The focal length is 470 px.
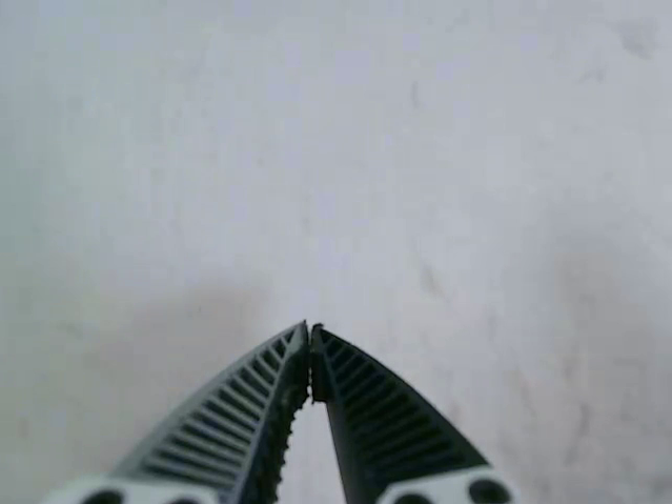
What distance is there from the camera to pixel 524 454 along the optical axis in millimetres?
145

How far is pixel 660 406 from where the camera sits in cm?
15.0

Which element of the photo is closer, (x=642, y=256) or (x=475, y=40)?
(x=642, y=256)

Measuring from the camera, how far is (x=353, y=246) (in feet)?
0.511

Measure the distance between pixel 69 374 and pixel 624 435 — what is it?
6.70 inches

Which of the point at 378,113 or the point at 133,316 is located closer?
the point at 133,316

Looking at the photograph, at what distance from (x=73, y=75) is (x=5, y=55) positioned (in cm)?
2.6

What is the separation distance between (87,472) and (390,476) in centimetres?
10.0

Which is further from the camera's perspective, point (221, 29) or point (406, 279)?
point (221, 29)

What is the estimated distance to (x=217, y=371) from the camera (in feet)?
0.473

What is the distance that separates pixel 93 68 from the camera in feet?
0.550

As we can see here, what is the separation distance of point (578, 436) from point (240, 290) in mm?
115

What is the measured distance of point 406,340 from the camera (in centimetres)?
15.0

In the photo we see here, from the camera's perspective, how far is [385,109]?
17.2 centimetres

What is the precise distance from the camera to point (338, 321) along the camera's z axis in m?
0.150

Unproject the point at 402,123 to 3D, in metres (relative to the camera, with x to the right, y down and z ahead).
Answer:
(0.024, -0.046, 0.171)

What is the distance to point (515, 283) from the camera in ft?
0.511

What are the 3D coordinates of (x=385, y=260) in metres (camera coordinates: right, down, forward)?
(0.016, 0.003, 0.155)

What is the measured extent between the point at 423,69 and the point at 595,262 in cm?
9.2

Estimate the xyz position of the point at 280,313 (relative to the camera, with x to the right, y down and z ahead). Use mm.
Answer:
(-18, 19, 150)
